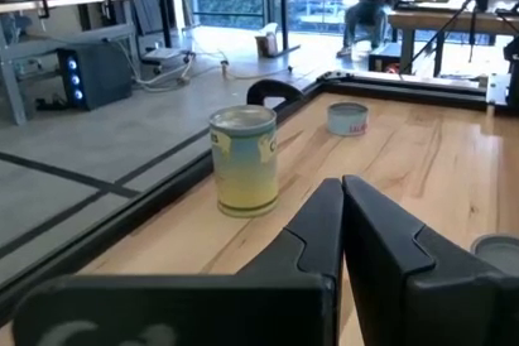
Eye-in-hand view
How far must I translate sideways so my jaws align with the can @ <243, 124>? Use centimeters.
That's 6.8cm left.

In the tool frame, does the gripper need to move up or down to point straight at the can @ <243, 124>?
It's down in the gripper's frame.

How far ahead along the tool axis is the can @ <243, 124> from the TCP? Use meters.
Estimated 0.276m.

